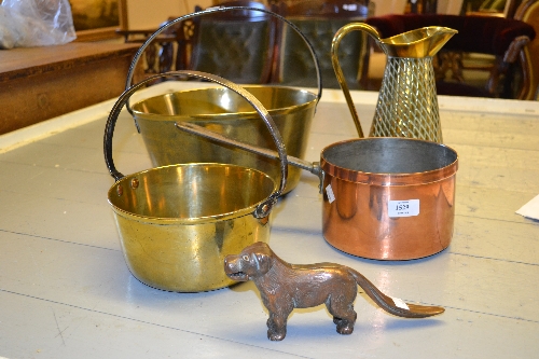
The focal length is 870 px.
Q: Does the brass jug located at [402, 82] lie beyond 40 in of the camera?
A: Yep.
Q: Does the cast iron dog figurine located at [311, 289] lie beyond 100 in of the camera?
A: Nope.
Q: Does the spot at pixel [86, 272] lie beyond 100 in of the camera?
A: Nope.
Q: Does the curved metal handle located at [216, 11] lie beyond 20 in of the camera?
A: Yep.
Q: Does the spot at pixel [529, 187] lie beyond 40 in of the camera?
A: Yep.
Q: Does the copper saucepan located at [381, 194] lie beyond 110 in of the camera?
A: Nope.
